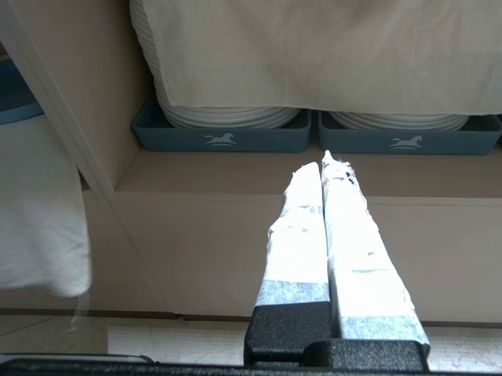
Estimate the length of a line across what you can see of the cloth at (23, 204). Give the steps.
Real size: about 22.1 cm
Endpoints: (23, 120), (23, 286)
Size in the image = 286 - 120 = 166 px
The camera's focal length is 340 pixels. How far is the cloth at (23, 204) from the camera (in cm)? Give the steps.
Depth = focal length * real size / size in the image = 340 * 22.1 / 166 = 45.3 cm
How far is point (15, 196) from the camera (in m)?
0.42
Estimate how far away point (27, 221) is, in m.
0.43
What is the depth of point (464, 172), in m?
0.45
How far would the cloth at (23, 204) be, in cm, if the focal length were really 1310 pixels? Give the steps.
Depth = focal length * real size / size in the image = 1310 * 22.1 / 166 = 174.4 cm
